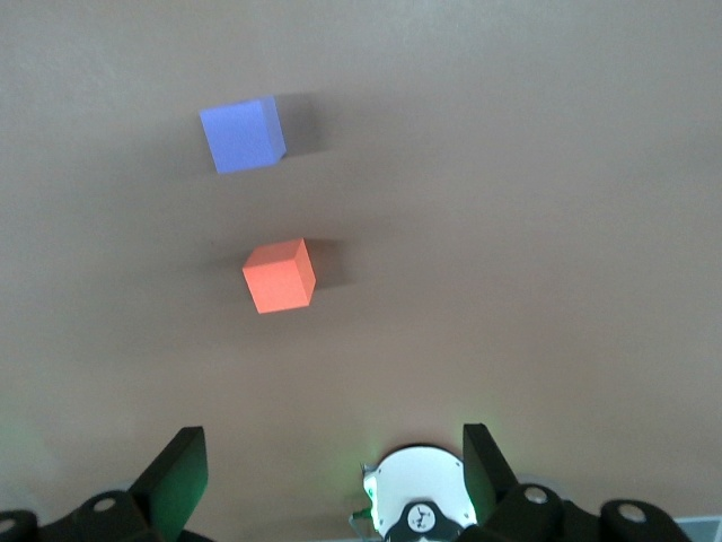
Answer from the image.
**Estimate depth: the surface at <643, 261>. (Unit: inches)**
The depth is 21 inches.

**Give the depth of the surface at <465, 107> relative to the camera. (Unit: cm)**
45 centimeters from the camera.

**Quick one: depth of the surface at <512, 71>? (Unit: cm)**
I'd estimate 44 centimeters.

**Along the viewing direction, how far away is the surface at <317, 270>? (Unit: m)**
It's 0.55 meters away.

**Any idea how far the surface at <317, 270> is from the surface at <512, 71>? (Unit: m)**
Just about 0.31 meters.

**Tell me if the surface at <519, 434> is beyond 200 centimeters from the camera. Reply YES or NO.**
NO.

